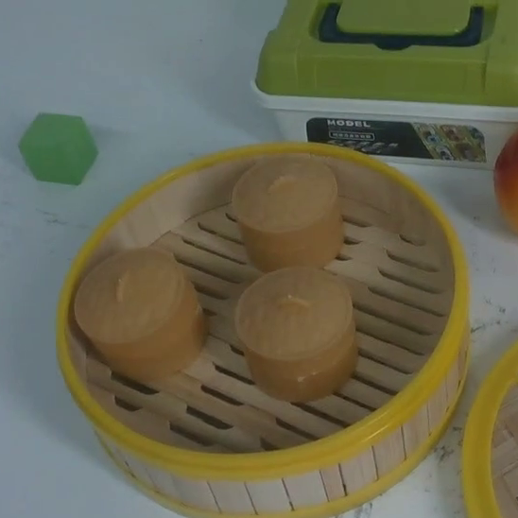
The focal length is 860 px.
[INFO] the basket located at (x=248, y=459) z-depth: 40 cm
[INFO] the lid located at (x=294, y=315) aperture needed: 6 cm
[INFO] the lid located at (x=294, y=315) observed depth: 44 cm
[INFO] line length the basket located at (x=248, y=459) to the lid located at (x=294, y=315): 8 cm
